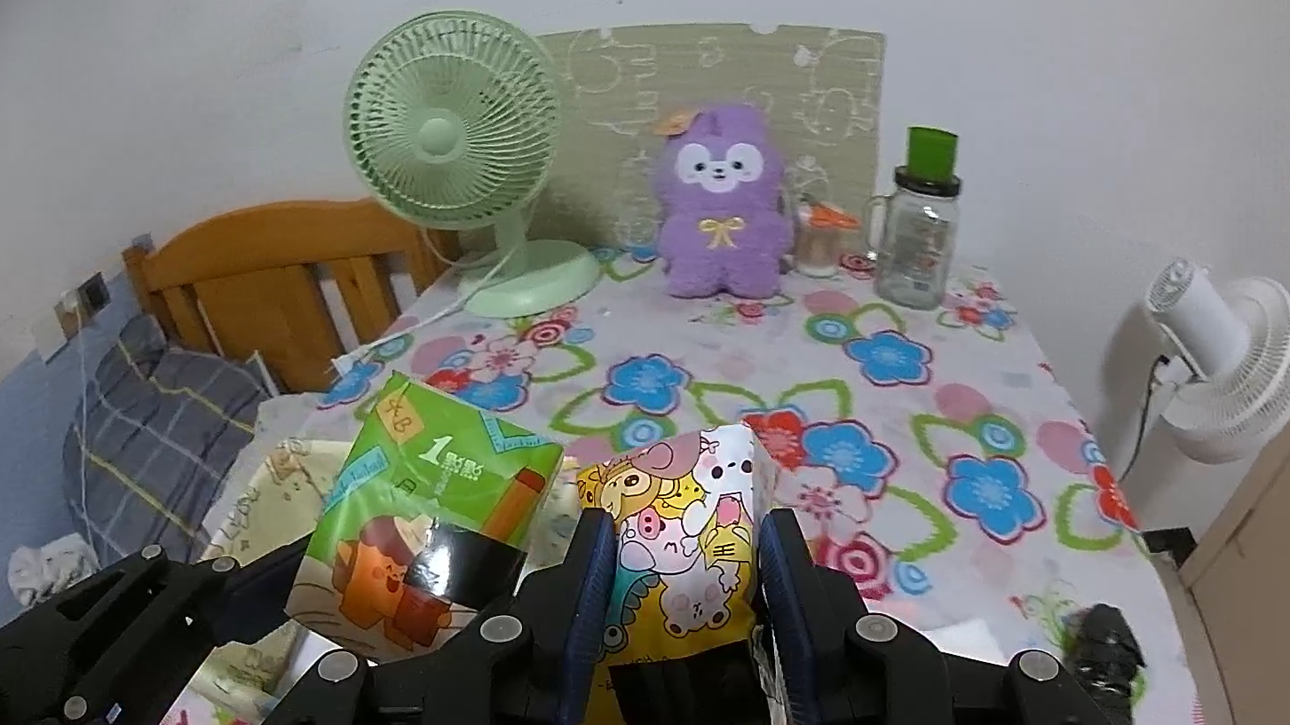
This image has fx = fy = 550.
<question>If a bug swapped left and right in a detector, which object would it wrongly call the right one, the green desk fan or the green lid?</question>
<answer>the green desk fan</answer>
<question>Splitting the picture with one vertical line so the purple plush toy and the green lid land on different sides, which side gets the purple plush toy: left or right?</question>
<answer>left</answer>
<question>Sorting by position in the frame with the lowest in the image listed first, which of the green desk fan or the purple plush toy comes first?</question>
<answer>the purple plush toy</answer>
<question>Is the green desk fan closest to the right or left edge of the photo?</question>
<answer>left</answer>
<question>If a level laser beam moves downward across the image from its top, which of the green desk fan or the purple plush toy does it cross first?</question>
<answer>the green desk fan</answer>
